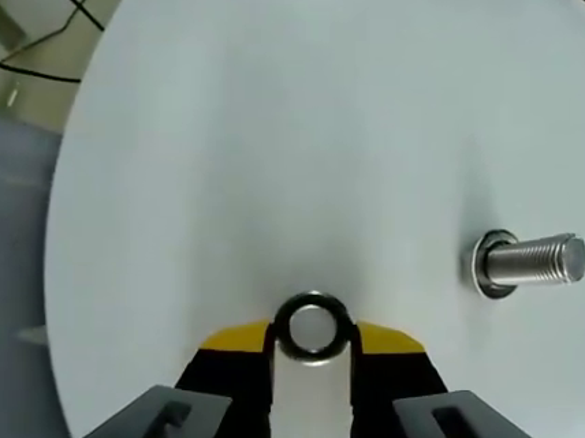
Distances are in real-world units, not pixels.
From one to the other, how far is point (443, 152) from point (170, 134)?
0.505 ft

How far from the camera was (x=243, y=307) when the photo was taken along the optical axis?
13.4cm

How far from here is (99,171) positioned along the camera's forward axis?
0.492 feet

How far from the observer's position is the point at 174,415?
5.2cm

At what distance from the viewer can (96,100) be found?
6.29 inches

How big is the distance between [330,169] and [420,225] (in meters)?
0.054

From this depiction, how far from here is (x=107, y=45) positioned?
6.67 inches

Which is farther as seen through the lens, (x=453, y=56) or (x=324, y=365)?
(x=453, y=56)

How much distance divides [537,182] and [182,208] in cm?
21.4

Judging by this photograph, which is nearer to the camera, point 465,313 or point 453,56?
point 465,313

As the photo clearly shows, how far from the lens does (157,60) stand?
0.529 ft

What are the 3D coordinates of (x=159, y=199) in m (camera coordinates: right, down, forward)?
(-0.072, -0.009, 0.145)

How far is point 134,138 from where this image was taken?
0.152 m

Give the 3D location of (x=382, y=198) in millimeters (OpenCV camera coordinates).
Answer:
(44, -10, 139)

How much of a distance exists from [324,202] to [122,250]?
0.113 metres

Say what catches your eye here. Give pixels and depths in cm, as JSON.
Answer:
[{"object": "metal washer", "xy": [315, 326], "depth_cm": 13.0}, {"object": "upright steel bolt", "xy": [524, 259], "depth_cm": 8.8}]

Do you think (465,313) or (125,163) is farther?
(125,163)

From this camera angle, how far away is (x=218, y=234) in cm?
14.0
